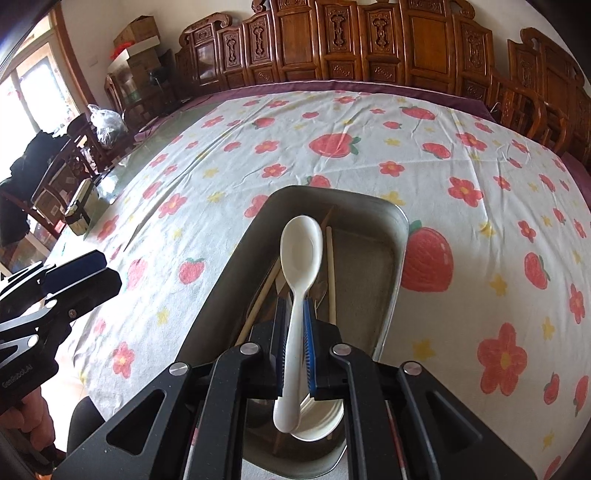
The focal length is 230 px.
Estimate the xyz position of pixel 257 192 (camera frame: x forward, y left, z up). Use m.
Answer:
(0.290, 0.048, 0.074)

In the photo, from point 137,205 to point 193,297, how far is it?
0.891ft

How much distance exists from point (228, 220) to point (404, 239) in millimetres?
201

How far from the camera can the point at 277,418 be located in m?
0.093

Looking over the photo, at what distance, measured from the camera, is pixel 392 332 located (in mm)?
163

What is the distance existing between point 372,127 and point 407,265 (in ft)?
0.929

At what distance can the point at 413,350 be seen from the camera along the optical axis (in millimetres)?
151

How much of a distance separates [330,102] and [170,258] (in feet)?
1.540

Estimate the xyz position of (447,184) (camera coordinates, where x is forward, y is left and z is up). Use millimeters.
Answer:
(243, -203, 87)

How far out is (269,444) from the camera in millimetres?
127

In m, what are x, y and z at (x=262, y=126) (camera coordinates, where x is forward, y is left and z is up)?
(0.418, 0.066, 0.253)

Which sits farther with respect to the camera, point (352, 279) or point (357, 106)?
point (357, 106)

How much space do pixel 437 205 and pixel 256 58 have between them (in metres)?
1.403

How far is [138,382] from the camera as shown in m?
0.167

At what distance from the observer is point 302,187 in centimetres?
19.9

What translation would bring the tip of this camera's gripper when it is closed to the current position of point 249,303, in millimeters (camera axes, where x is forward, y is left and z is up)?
(67, 40, -11)

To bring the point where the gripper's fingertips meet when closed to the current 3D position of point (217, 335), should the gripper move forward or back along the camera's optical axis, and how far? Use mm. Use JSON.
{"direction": "forward", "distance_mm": 35}

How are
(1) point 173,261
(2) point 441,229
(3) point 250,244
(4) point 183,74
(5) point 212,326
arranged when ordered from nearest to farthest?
(5) point 212,326
(3) point 250,244
(2) point 441,229
(1) point 173,261
(4) point 183,74

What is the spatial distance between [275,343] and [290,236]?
85 millimetres

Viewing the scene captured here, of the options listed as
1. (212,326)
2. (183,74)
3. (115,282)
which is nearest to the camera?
(115,282)

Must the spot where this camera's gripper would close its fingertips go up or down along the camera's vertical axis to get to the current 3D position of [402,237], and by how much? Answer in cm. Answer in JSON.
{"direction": "up", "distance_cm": 4.6}

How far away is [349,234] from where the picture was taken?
22.3cm

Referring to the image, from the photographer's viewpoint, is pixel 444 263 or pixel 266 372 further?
pixel 444 263

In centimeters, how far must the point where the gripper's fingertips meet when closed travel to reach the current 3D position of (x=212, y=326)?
7.3

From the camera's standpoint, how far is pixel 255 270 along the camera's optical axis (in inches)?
7.89

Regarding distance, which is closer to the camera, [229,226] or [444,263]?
[444,263]

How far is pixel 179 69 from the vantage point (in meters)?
1.193
